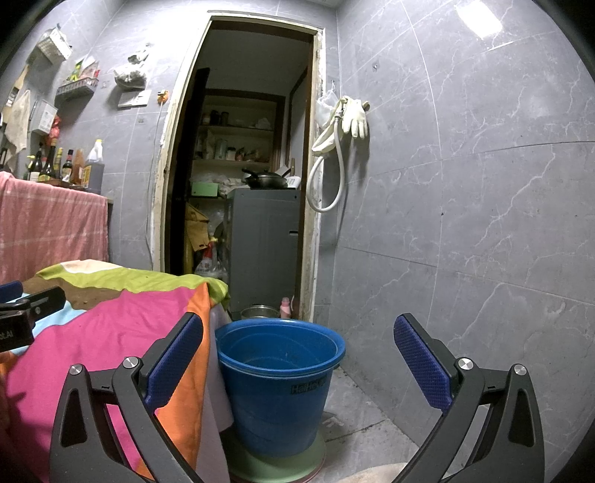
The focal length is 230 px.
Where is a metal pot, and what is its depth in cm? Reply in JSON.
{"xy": [263, 180], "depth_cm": 153.5}
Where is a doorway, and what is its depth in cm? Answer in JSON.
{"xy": [224, 104], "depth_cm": 202.6}
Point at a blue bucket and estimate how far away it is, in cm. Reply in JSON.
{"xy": [277, 364], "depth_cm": 54.2}
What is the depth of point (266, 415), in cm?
32.2
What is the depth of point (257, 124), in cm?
212.9
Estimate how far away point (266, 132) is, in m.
2.171
